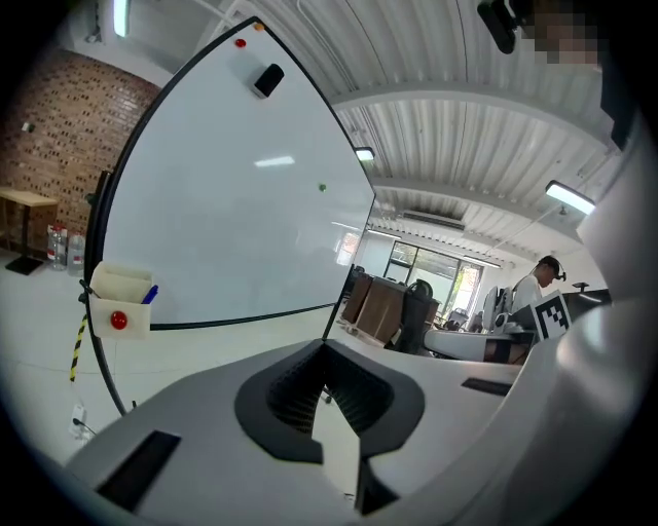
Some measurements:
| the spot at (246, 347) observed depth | 158 centimetres |
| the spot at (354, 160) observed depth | 76 centimetres |
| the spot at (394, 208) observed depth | 359 centimetres |
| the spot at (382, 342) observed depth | 219 centimetres |
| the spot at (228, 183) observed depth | 33 centimetres |
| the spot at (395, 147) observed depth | 183 centimetres |
